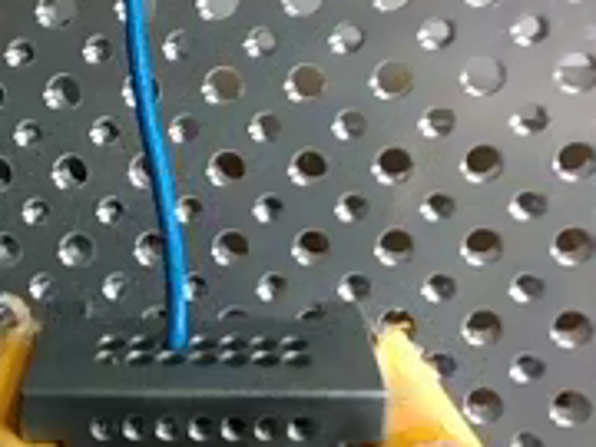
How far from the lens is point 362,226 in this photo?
24.4 cm

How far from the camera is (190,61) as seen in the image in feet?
0.78

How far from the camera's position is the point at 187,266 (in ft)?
0.82

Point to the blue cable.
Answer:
[144,87]

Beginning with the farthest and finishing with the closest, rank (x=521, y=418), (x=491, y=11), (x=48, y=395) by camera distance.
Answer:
(x=521, y=418) > (x=491, y=11) > (x=48, y=395)

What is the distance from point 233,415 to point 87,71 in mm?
150

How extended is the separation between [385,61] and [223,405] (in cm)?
14.2

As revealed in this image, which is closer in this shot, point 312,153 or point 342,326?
point 342,326

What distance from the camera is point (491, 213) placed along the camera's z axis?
0.790 feet

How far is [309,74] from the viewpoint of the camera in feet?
0.78

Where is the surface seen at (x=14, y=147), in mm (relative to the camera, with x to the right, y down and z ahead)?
(-71, -19, 246)

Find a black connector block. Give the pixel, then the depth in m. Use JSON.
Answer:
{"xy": [200, 418], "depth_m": 0.110}

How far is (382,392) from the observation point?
0.11 metres

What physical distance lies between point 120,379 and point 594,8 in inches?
6.30

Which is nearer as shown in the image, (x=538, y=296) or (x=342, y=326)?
(x=342, y=326)

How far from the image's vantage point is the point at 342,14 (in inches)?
9.18

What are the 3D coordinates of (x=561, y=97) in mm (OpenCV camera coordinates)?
(59, -28, 234)

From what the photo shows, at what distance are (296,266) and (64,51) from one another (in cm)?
7.8

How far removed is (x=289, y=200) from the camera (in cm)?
24.3
